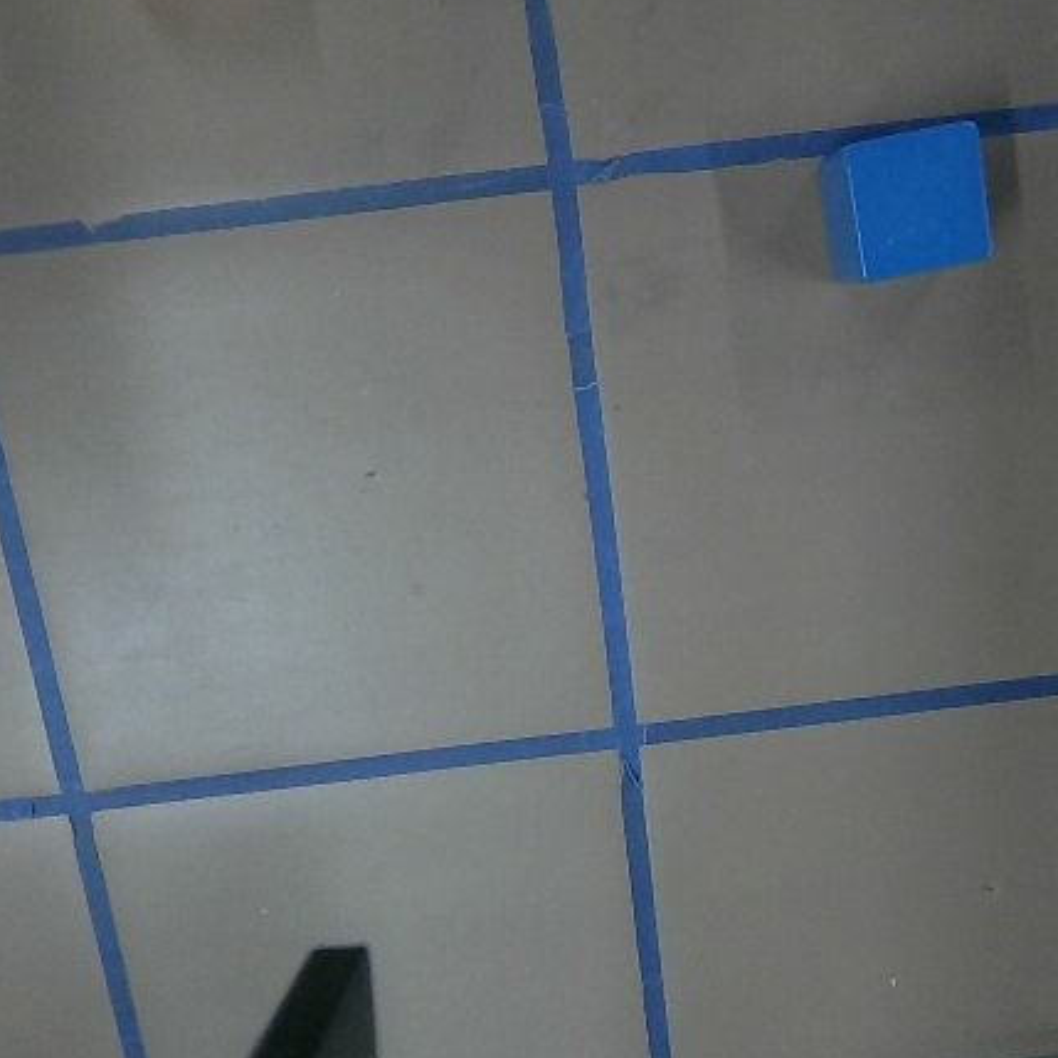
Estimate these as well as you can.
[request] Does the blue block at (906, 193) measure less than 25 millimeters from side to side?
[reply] No
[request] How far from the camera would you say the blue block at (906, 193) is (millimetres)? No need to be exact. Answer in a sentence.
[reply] It's roughly 414 millimeters from the lens.
